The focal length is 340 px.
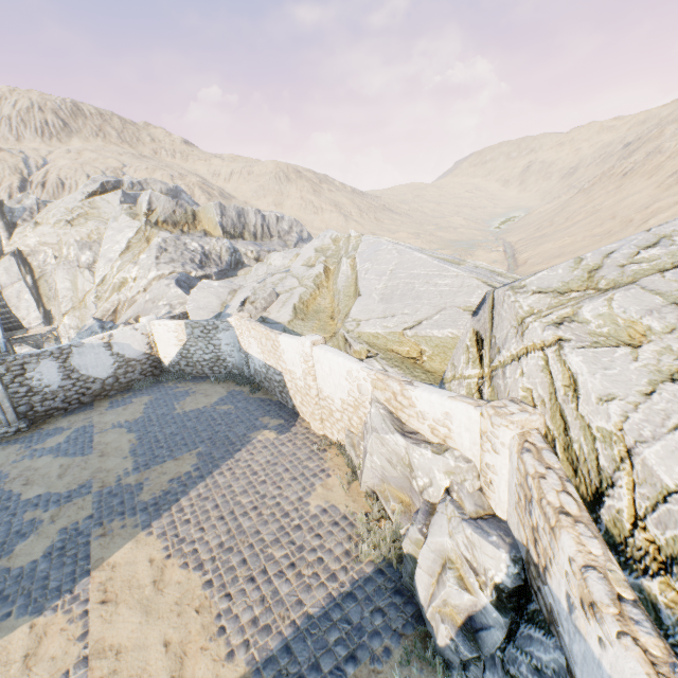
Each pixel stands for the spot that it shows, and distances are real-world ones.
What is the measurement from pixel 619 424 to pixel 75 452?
1522cm

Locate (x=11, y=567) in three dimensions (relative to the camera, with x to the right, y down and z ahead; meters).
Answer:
(-7.34, 5.11, 7.59)

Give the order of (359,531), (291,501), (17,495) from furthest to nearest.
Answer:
1. (17,495)
2. (291,501)
3. (359,531)

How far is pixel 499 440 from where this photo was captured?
527cm

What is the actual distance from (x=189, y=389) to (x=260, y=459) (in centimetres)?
771

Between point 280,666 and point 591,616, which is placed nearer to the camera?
point 591,616

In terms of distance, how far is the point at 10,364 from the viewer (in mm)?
13789

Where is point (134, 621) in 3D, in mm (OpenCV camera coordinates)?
(-3706, 5104, 6129)

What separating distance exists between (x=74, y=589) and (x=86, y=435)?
763 cm

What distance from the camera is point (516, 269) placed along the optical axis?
48219mm

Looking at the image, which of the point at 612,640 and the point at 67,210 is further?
the point at 67,210

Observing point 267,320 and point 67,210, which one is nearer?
point 267,320

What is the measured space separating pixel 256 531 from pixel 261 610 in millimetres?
1811

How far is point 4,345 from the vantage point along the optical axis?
42.9 ft

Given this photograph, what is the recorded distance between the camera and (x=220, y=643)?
5613 millimetres

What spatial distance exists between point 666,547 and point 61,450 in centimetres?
1602

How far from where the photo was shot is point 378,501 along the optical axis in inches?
310

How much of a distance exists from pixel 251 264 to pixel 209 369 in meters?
18.5

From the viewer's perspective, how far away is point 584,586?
310 centimetres

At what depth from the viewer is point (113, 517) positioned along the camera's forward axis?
8.68m

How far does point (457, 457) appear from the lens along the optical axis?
248 inches

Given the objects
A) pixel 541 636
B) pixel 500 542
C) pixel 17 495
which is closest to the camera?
pixel 541 636

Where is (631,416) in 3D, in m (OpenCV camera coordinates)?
(3.91, 1.04, 4.53)
